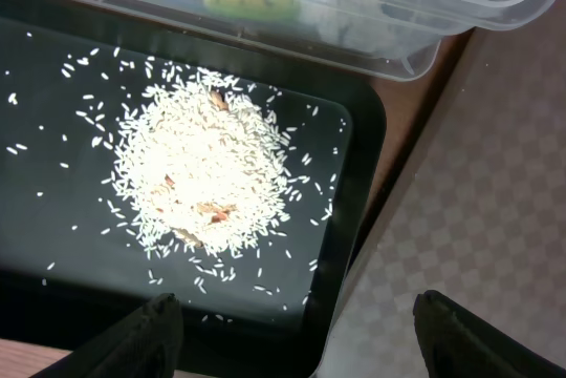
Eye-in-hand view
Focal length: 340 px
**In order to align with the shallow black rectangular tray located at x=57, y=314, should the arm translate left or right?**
left

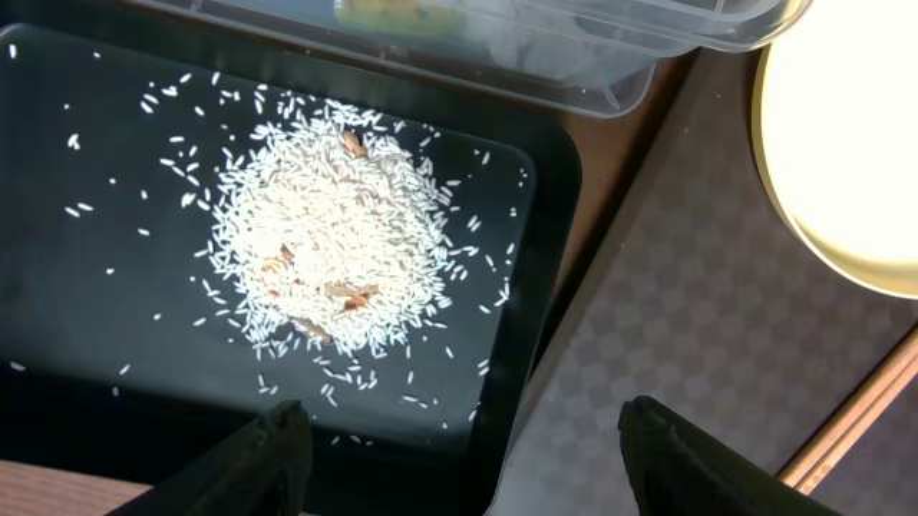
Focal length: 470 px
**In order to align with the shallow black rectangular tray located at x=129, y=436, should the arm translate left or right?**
left

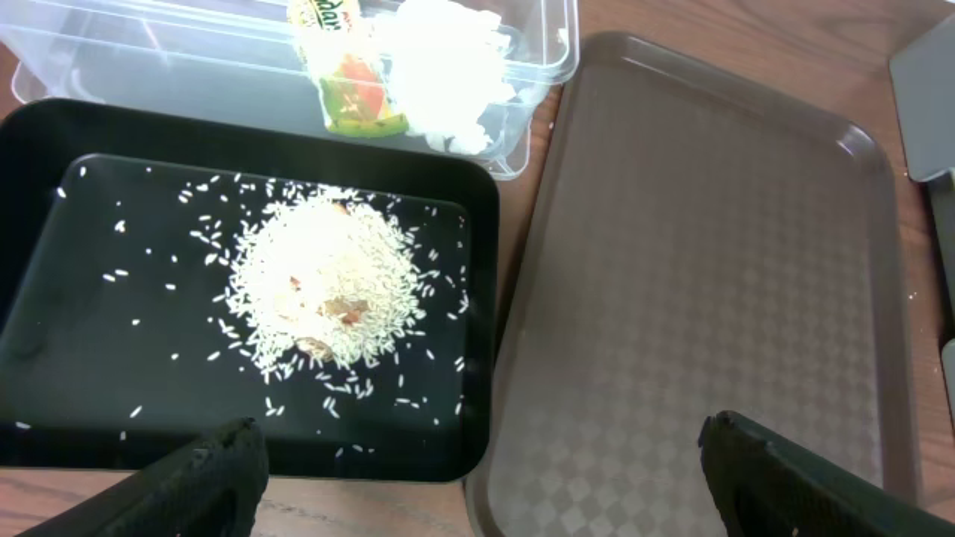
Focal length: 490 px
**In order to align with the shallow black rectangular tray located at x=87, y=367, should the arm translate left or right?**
left

